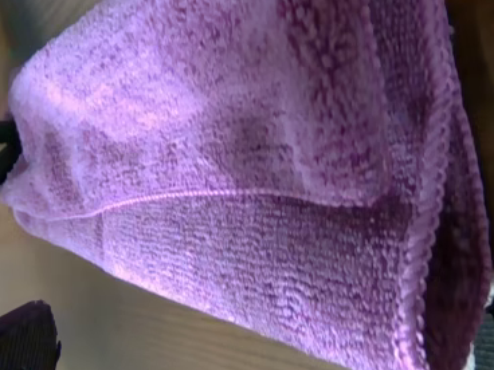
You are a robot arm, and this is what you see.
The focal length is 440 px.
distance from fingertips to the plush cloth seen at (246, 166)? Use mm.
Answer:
39
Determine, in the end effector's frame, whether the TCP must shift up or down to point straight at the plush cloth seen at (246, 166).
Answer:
up
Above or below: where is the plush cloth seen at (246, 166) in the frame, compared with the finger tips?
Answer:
above
